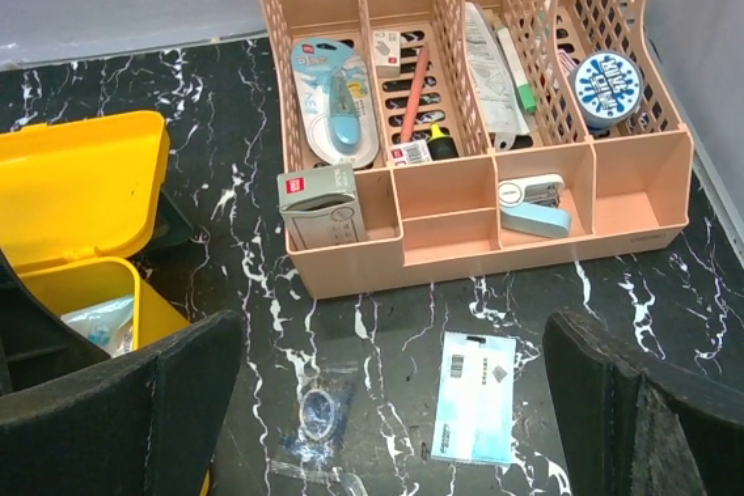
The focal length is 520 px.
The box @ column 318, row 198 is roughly 5.3 cm across.
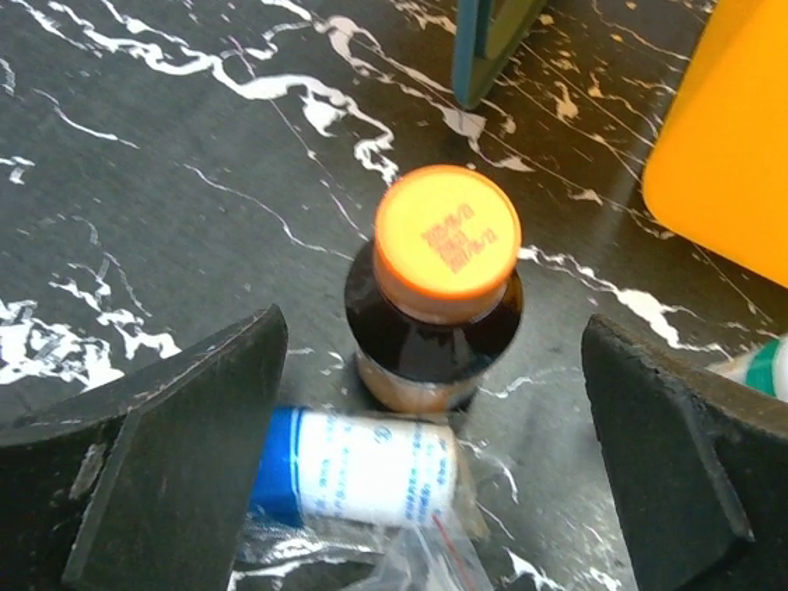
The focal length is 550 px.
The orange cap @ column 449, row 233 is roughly 2.8 cm across.
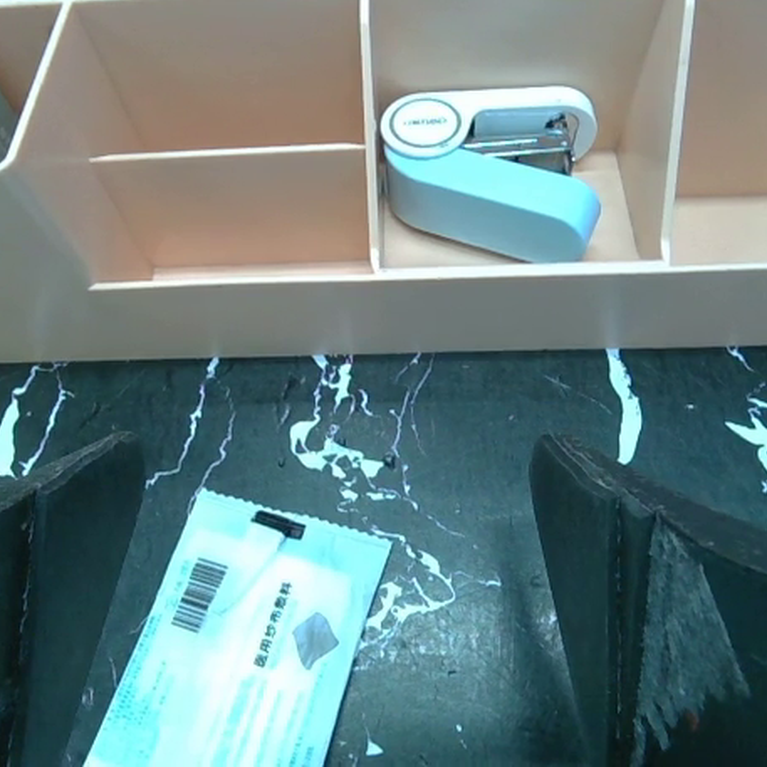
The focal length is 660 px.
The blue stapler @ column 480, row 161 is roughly 5.6 cm across.
